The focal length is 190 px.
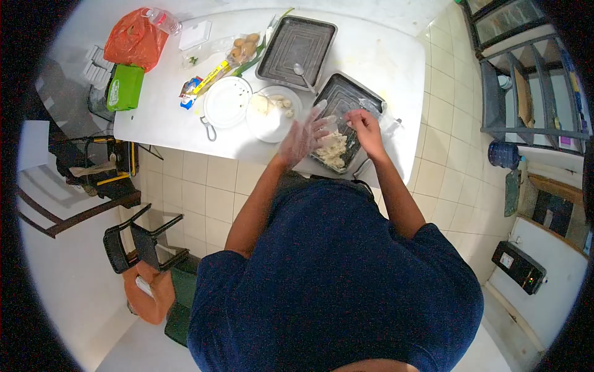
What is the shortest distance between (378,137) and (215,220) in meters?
1.57

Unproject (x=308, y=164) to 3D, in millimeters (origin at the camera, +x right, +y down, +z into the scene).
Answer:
(2, -76, 689)

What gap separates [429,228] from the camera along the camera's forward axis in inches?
14.46

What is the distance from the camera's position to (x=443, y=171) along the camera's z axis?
1428 millimetres

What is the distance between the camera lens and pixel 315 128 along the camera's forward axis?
0.50m

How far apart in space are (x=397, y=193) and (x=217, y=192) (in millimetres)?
1451

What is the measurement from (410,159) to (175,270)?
2017 millimetres

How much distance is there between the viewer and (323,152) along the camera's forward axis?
0.70 meters

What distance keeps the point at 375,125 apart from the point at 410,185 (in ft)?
4.10

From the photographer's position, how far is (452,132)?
4.439 feet

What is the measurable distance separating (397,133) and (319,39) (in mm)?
510

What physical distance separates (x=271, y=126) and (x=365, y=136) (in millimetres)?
385

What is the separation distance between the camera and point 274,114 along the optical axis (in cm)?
67.4

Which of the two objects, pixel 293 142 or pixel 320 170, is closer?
pixel 293 142

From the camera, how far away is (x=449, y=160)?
55.94 inches

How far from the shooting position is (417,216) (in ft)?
1.32

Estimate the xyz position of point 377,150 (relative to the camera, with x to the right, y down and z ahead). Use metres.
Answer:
(0.170, -0.086, 0.440)

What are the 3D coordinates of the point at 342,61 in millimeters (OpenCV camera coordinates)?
(142, -511, 656)

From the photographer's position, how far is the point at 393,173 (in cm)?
44.3
